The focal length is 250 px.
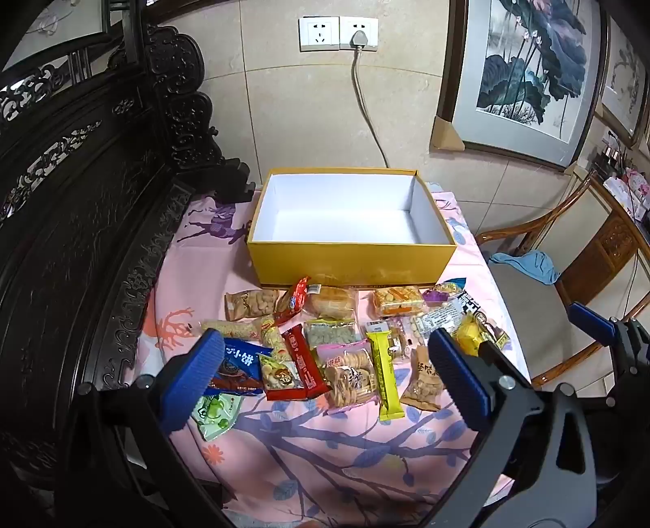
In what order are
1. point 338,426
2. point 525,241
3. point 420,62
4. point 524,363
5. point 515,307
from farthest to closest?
point 525,241 → point 515,307 → point 420,62 → point 524,363 → point 338,426

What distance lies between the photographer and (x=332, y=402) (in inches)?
12.55

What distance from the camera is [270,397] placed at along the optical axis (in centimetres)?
32.0

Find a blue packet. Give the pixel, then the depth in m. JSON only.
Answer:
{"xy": [238, 365], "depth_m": 0.331}

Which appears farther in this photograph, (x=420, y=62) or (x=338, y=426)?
(x=420, y=62)

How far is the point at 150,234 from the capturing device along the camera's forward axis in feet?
1.373

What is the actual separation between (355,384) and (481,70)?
73.0 centimetres

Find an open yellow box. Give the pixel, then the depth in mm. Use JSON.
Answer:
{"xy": [351, 260], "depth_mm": 377}

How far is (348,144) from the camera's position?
0.606 meters

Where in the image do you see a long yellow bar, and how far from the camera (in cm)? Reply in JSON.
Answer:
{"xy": [384, 372], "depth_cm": 31.1}

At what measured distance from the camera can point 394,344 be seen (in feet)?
1.134

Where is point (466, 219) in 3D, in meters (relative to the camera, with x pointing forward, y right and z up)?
(0.822, 0.533, 0.148)

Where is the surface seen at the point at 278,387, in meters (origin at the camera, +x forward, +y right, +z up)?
(0.309, -0.063, -0.178)

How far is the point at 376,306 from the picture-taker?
15.41 inches

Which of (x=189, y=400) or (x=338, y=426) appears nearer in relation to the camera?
(x=189, y=400)

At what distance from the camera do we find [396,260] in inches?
14.82

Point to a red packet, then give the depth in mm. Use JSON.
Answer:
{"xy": [305, 361], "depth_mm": 332}

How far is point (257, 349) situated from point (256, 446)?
0.494ft

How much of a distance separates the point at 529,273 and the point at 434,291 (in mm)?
715

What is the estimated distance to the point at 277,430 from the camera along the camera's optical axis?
0.289 m

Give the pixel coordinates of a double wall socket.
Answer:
(338, 33)

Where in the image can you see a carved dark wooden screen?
(81, 202)

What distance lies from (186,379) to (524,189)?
1078 millimetres
